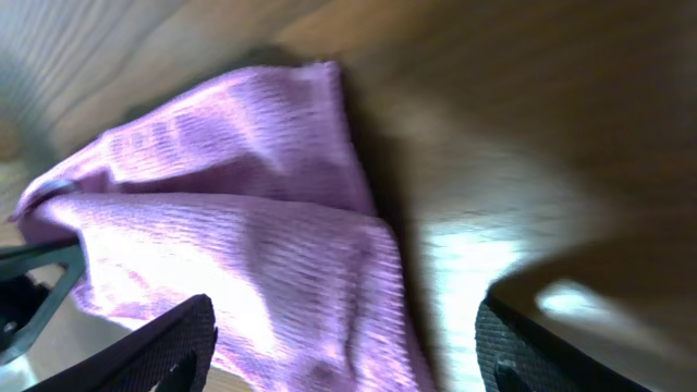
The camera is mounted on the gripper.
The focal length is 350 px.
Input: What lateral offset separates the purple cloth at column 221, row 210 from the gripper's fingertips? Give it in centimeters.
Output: left: 4.3 centimeters
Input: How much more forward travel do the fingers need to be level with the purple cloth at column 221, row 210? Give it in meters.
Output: 0.036 meters
